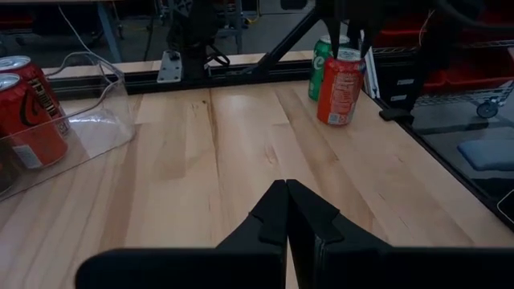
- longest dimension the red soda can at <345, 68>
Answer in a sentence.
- Lengthwise, the red soda can at <345, 68> comes in at around 125mm.
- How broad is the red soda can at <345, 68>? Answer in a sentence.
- The estimated width of the red soda can at <345, 68> is 60mm.
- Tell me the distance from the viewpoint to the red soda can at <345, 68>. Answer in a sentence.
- The red soda can at <345, 68> appears at a camera distance of 386mm.
